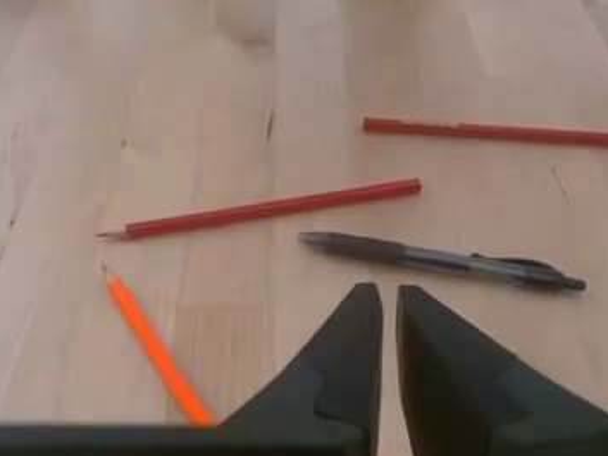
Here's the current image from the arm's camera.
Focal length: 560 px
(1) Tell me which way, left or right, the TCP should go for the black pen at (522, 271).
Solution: It's right for the black pen at (522, 271).
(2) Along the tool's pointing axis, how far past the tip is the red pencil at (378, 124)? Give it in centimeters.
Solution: The red pencil at (378, 124) is 24.7 cm ahead.
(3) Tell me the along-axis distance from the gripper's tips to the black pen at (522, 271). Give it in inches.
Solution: Roughly 6.1 in.
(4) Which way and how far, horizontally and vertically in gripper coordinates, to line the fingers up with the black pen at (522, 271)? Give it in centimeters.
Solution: The gripper should go 8.0 cm to the right and 6.5 cm down.
